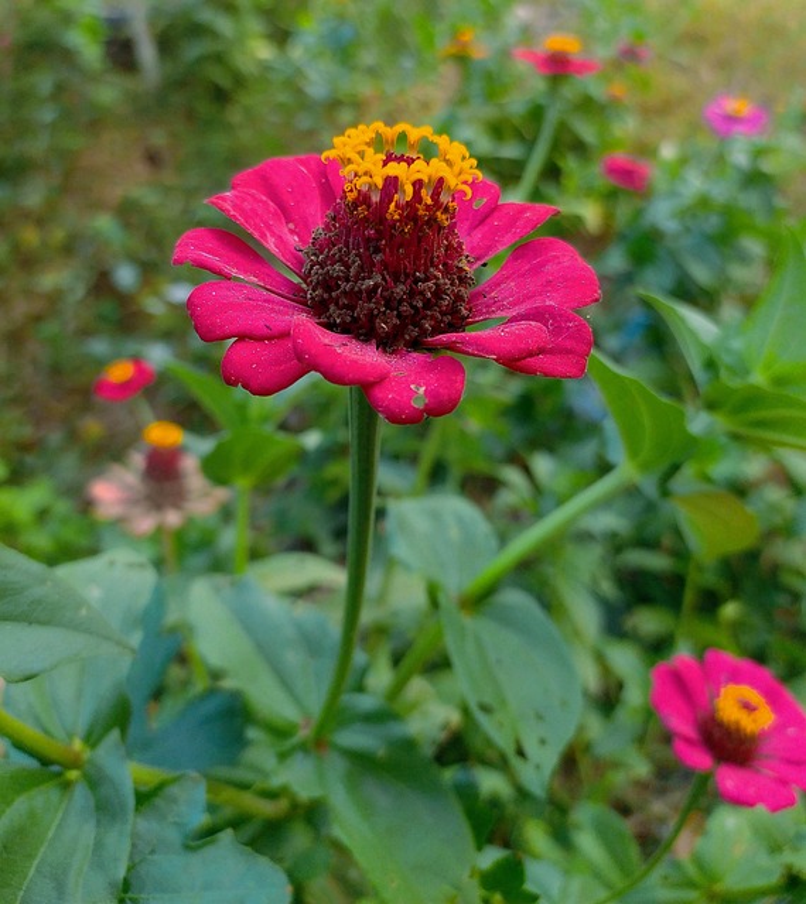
Find the depth of the green stem seen at (354, 545). Give it in cm. Tell me briefly. Answer: Around 15.7 cm.
Which is the bigger of the two objects in reality, the yellow stamen ring seen at (406, 173) or the green stem seen at (354, 545)? Tell me briefly. Answer: That's the green stem.
Which is the more distant of the broad green leaf seen at (516, 681) and the pink zinnia flower seen at (386, 276)? Tell me briefly. Answer: The broad green leaf.
Between the dark brown flower center seen at (389, 266) and the broad green leaf seen at (516, 681), what's the distance (cm)? Tell me briefly. Answer: Around 7.0 cm, point to point.
Tell me the distance from the camera to the yellow stamen ring seen at (406, 173). Give it in cm. Tell me briefly. Answer: Roughly 15.4 cm.
Determine the physical width of the green stem seen at (354, 545). Give it in cm. Tell me briefly. Answer: Somewhere near 0.3 cm.
